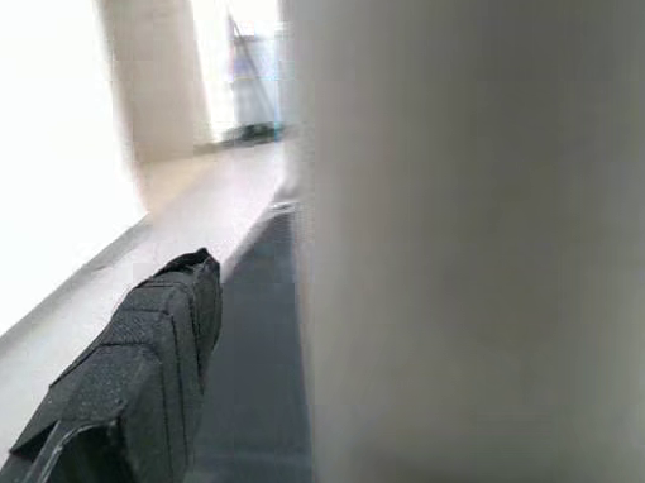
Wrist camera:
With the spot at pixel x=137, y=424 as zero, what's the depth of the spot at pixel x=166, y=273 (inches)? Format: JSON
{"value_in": 1.1}
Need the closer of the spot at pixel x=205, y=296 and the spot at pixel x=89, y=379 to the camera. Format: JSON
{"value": "spot at pixel x=89, y=379"}
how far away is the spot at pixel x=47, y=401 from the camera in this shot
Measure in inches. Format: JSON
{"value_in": 2.5}
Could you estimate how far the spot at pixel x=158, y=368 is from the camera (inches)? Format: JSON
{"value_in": 2.7}
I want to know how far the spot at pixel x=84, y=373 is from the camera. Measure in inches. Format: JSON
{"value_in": 2.6}
